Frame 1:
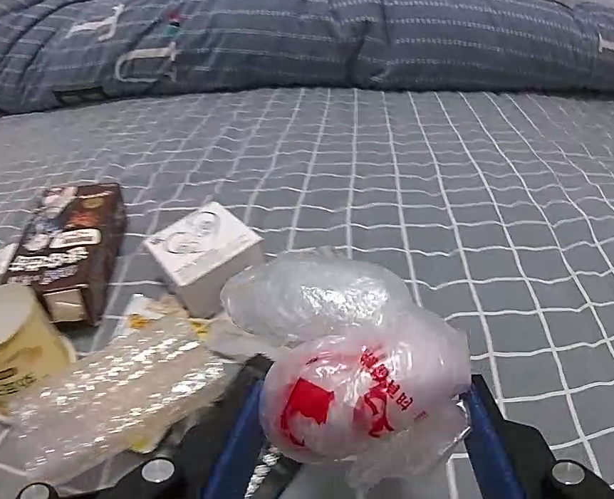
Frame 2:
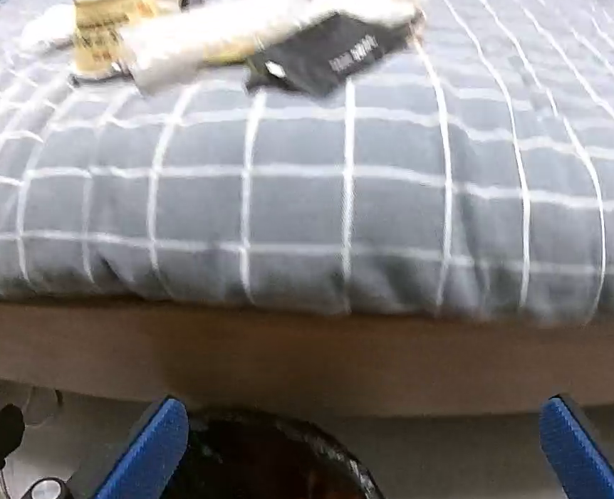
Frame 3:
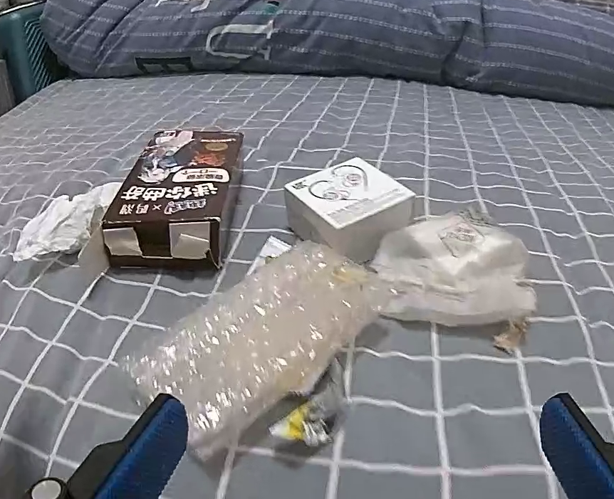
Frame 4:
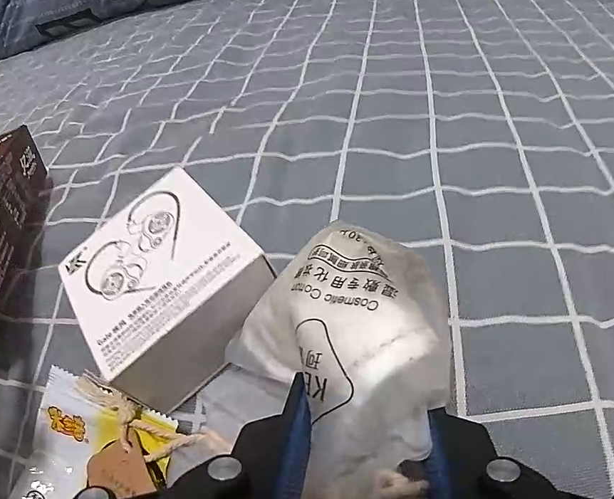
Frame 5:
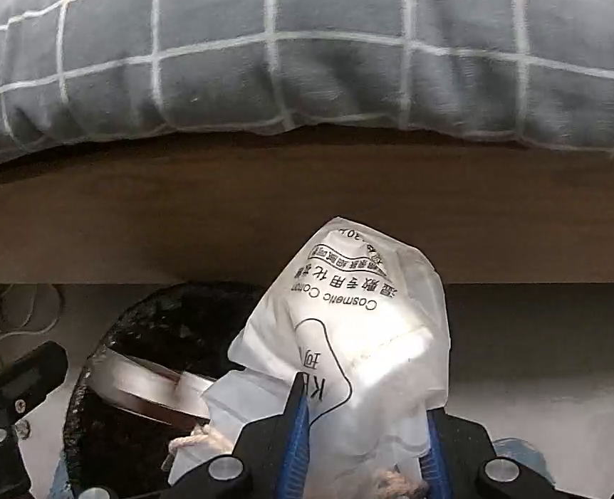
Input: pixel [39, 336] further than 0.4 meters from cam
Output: yes
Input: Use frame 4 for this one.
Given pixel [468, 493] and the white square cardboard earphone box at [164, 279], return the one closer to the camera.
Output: Pixel [468, 493] is nearer the lens.
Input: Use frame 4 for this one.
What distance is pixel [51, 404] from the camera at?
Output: About 0.155 meters from the camera.
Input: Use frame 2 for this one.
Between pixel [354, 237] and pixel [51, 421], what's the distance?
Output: Best guess: 0.725 meters.
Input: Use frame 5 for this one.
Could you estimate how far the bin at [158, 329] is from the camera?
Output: Somewhere near 0.370 meters.
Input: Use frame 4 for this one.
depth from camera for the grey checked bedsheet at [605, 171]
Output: Somewhere near 0.199 meters.
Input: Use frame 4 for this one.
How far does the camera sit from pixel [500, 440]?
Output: About 0.124 meters.
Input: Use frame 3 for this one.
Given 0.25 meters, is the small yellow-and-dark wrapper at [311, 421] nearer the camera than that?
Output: yes
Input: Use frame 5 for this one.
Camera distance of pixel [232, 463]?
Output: 0.075 meters from the camera.
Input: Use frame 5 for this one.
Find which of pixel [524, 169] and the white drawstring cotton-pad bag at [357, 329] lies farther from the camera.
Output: The farther one is pixel [524, 169].
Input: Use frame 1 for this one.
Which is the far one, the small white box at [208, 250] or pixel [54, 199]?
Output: It's pixel [54, 199].
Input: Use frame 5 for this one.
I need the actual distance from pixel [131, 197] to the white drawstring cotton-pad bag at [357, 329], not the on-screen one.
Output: Best guess: 0.201 meters.
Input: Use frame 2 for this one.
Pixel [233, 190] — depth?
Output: Around 0.210 meters.
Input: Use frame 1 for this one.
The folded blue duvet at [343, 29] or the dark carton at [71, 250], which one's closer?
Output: Pretty sure it's the dark carton.
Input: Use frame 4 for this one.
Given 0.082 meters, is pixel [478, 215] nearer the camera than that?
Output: no
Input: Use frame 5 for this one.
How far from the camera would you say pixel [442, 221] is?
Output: It's 0.261 meters away.
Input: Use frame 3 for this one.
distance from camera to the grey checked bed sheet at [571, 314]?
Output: The grey checked bed sheet at [571, 314] sits about 0.248 meters away.
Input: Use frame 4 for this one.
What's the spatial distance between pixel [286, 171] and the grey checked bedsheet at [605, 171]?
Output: Estimated: 0.179 meters.
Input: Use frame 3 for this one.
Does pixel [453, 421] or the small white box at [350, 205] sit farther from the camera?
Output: The small white box at [350, 205] lies farther out.
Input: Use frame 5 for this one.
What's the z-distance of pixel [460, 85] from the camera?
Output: The camera is 0.149 meters from pixel [460, 85].
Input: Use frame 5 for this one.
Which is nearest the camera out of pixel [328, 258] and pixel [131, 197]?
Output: Pixel [328, 258] is nearer the lens.
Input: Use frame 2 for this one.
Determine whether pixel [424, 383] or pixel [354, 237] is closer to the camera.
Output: Pixel [354, 237] is closer.
